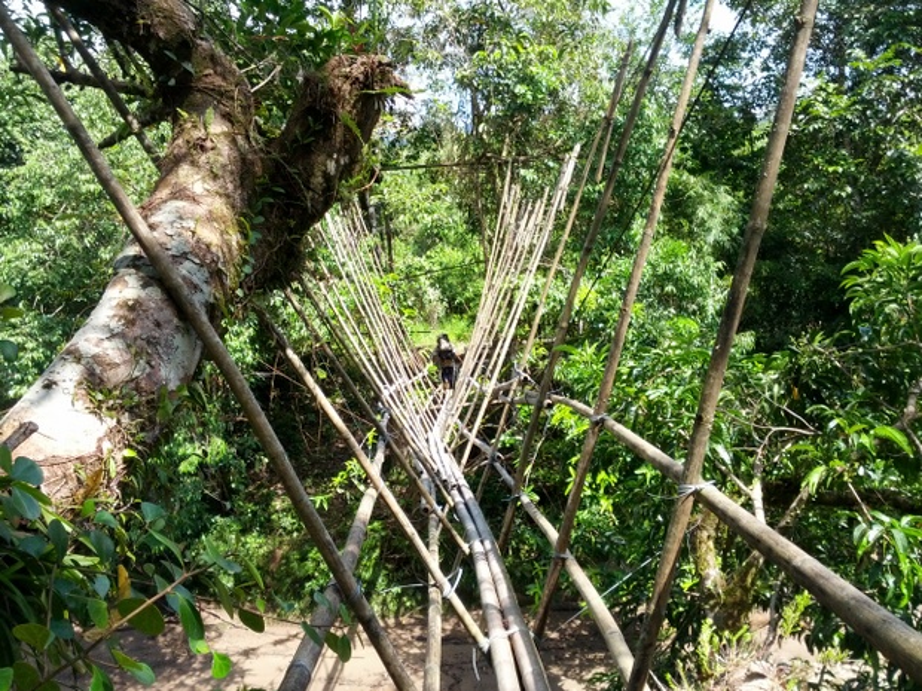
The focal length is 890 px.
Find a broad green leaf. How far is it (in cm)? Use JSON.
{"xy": [192, 624], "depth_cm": 158.0}
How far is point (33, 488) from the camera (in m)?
1.570
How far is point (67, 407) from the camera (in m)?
1.937
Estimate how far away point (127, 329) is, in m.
2.107
